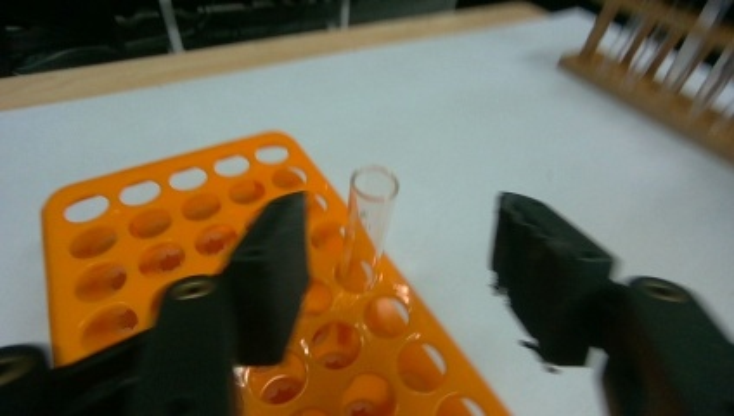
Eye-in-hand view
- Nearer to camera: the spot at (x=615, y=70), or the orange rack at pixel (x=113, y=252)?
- Closer: the orange rack at pixel (x=113, y=252)
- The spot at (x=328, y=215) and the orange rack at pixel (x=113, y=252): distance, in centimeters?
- Close to 9.2 cm.
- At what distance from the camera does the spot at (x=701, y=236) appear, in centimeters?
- About 26.7 cm.
